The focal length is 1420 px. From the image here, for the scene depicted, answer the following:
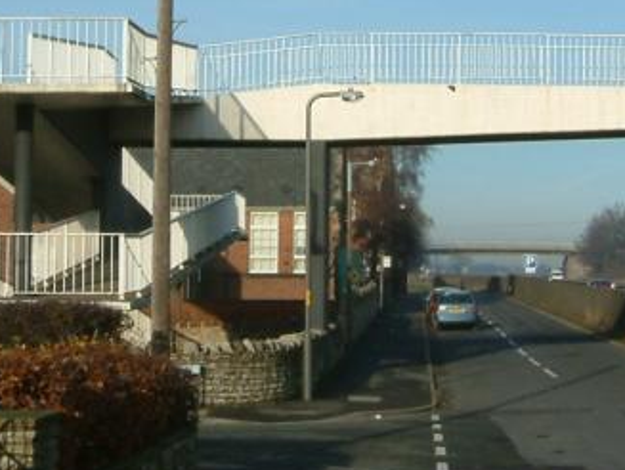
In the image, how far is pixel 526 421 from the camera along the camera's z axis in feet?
82.6

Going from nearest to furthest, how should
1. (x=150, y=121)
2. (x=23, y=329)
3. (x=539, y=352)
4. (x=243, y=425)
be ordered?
(x=23, y=329) < (x=243, y=425) < (x=150, y=121) < (x=539, y=352)

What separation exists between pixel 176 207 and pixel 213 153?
74.0 feet

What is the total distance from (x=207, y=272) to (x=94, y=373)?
4376cm

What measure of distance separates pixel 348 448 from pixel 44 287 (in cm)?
932

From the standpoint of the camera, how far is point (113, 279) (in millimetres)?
28930

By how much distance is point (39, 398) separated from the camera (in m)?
10.1

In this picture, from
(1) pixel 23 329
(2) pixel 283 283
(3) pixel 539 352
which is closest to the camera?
(1) pixel 23 329

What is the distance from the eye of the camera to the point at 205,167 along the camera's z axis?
6407 cm

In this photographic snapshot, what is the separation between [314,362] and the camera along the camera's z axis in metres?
33.1

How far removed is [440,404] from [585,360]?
12.7m

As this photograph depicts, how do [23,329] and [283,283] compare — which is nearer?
[23,329]

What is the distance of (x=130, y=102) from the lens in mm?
29499

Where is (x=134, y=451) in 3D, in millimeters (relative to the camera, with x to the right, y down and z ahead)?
(-1483, 1815, 12005)

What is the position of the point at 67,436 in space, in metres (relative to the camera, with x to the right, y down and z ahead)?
(-1.70, 1.40, 10.01)

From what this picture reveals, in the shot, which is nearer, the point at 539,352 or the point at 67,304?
the point at 67,304

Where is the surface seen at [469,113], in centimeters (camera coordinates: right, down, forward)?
(356, -276, 3220)

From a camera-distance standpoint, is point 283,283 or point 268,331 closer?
point 268,331

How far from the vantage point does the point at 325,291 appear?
37937 mm

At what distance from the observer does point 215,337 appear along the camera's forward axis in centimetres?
4122

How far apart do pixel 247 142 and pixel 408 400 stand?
7.03 m

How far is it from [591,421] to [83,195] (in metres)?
14.9

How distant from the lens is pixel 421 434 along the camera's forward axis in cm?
2347
